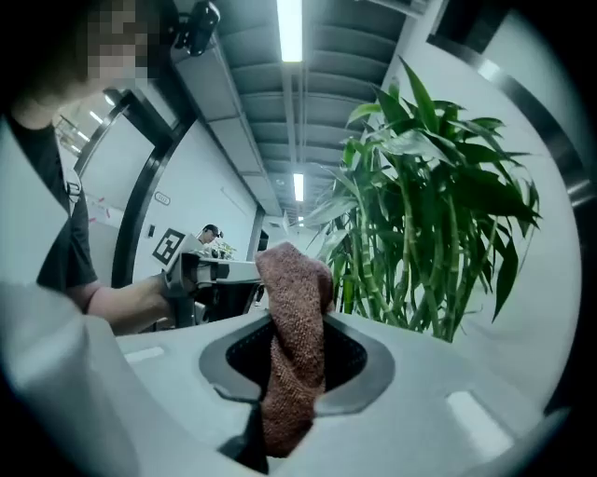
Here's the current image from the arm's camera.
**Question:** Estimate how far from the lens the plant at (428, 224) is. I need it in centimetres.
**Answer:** 19.5

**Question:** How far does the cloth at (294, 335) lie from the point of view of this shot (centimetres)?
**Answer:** 7.5

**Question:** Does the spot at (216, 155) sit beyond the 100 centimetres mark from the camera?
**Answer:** yes

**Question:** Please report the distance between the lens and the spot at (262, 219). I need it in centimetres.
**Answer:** 471.1

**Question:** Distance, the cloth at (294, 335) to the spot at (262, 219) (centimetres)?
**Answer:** 486.4

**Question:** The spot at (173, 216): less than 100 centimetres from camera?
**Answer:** no

